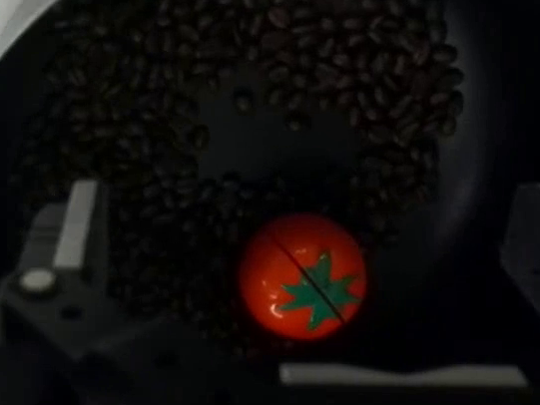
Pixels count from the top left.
What does the tomato at 302,276 measure across? Reply in plain English.
Somewhere near 2.3 inches.
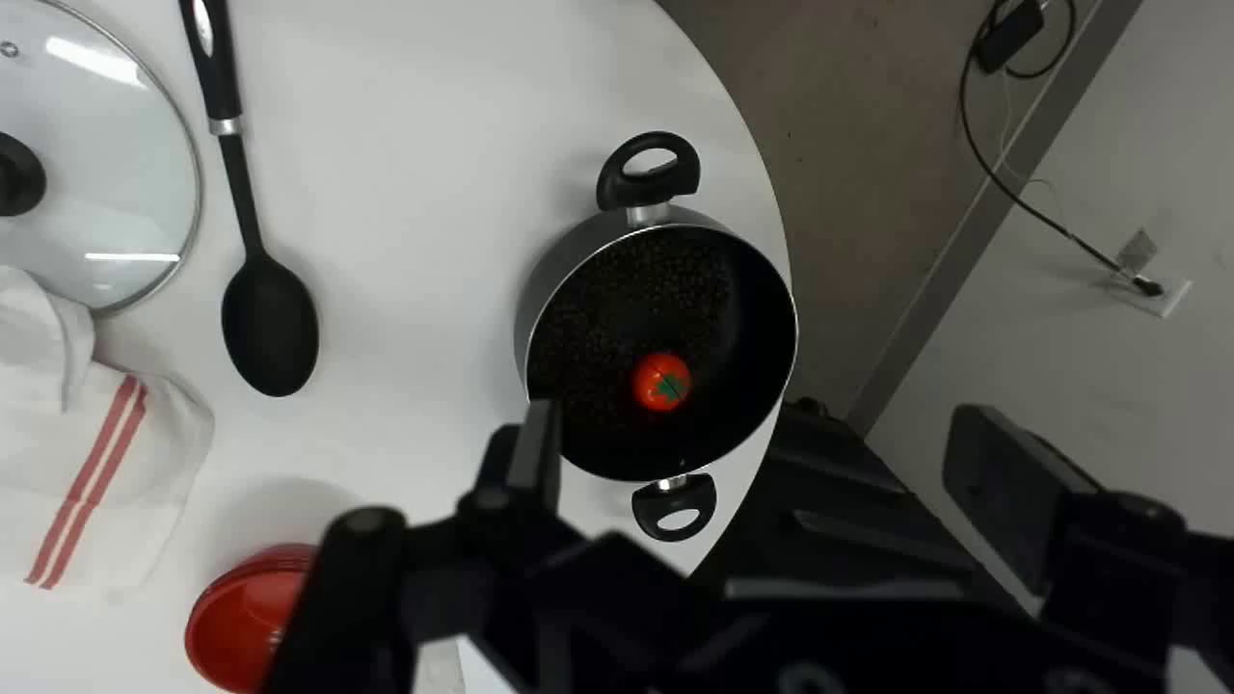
What does the small round red-orange tomato at 661,382 measure across? Reply in plain English.
Somewhere near 2.3 inches.
